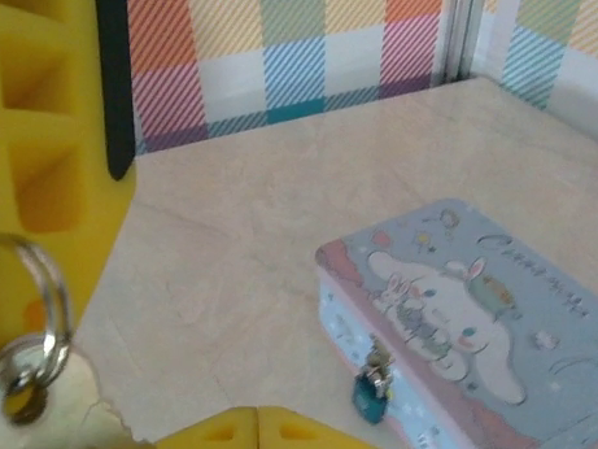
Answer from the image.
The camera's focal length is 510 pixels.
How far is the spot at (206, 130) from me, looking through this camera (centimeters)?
Close to 69.9cm.

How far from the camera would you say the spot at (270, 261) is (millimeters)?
Approximately 458mm.

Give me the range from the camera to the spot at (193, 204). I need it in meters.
The camera is 0.529m from the spot at (193, 204).

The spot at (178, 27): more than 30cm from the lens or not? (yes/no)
Yes

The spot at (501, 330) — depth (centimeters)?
Roughly 30.2cm from the viewpoint.

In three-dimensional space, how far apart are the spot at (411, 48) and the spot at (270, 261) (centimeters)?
Estimated: 45.1cm.

